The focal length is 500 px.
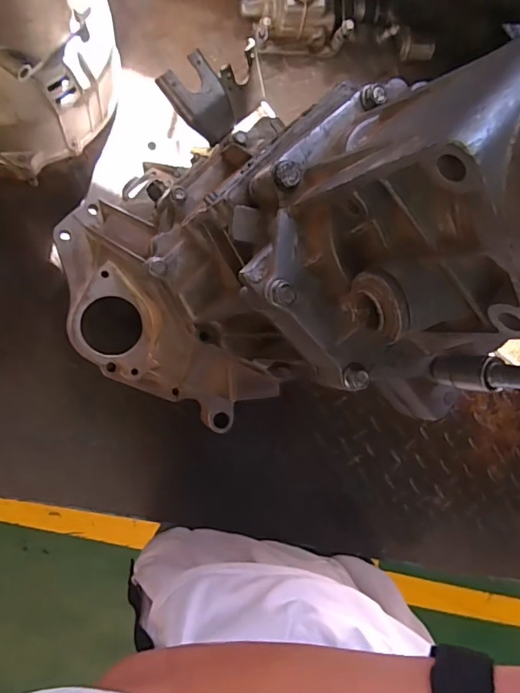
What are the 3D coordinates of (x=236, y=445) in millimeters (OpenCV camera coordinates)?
(-33, 138, 690)

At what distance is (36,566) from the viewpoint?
54.13 inches

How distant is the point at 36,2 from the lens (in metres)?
0.446

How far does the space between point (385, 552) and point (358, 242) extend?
0.613 metres

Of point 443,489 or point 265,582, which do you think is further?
point 443,489

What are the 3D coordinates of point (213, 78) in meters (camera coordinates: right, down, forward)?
(-0.041, -0.240, 0.444)

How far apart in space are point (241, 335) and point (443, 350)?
0.611 ft

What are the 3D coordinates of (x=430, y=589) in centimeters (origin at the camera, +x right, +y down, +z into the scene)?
(52.6, 74.9, 153.0)

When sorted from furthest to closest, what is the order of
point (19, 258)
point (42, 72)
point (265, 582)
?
point (19, 258), point (42, 72), point (265, 582)

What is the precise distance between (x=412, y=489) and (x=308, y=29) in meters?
0.664

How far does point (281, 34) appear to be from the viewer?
676mm

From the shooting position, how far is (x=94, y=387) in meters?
0.670

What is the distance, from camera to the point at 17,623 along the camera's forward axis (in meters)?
1.414

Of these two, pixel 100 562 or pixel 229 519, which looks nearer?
pixel 229 519

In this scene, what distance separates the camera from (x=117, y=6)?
67.8cm

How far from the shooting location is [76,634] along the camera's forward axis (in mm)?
1436

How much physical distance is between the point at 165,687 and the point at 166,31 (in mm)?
741

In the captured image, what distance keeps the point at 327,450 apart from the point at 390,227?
0.536m

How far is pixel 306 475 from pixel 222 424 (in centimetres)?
16.3

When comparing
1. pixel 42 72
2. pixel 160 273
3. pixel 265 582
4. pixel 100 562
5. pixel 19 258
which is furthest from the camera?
pixel 100 562

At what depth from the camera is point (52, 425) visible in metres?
0.652

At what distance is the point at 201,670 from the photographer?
0.779 feet

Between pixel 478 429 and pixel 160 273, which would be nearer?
pixel 160 273
